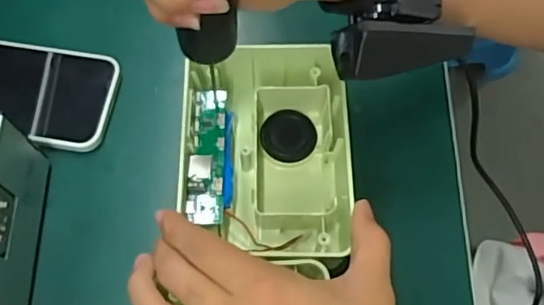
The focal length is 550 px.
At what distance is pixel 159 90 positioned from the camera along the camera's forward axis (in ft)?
1.321

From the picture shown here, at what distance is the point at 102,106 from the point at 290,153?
0.457 feet

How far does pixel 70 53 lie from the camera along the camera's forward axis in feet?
1.321

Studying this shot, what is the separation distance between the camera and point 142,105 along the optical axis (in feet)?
1.303

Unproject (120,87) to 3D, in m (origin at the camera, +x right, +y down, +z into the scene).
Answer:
(-0.112, -0.048, 0.398)

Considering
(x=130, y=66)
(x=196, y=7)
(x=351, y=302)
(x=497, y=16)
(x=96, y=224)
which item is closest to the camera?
(x=196, y=7)

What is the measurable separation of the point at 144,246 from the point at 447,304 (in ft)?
0.636

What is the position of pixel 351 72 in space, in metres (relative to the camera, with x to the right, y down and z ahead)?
(0.040, -0.041, 0.280)

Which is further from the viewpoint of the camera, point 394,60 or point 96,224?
point 96,224

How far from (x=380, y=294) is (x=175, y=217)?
11.7 cm

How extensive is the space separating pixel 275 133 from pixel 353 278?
0.434 ft

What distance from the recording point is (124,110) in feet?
1.293

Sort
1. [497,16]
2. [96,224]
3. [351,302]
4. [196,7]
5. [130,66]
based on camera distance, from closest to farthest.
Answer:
[196,7], [351,302], [497,16], [96,224], [130,66]

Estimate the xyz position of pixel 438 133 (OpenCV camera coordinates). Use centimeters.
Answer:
(11.4, -1.4, 38.6)

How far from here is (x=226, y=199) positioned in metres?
0.348

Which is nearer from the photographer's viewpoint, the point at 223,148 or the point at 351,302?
the point at 351,302

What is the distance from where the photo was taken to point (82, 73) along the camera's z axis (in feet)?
1.302

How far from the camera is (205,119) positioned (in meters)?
0.363

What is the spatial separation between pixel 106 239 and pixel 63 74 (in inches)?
5.03

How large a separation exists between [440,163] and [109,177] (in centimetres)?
22.8

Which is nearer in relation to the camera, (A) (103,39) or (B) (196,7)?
(B) (196,7)

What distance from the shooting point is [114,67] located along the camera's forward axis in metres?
0.399

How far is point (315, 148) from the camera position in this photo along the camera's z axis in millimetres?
384
